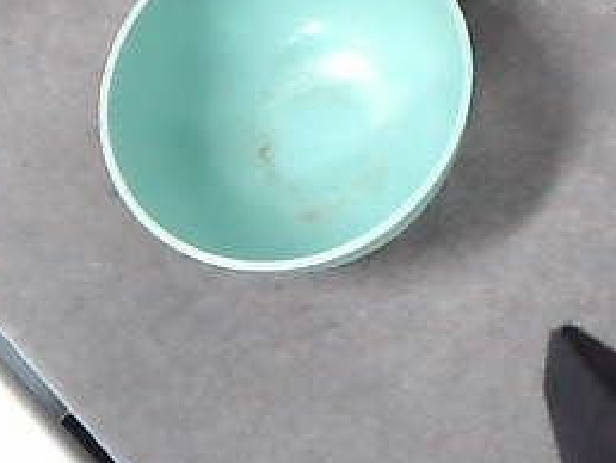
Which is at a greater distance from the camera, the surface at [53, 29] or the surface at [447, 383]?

I think the surface at [53, 29].

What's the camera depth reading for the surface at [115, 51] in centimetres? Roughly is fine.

About 35 centimeters from the camera.

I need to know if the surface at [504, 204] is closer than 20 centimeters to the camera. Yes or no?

No.

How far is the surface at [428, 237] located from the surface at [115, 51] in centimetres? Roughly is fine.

Best guess: 12 centimeters.

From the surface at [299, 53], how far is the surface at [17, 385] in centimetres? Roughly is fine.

Straight line: 16 centimeters.

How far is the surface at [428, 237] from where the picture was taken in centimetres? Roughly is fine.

I'd estimate 37 centimeters.

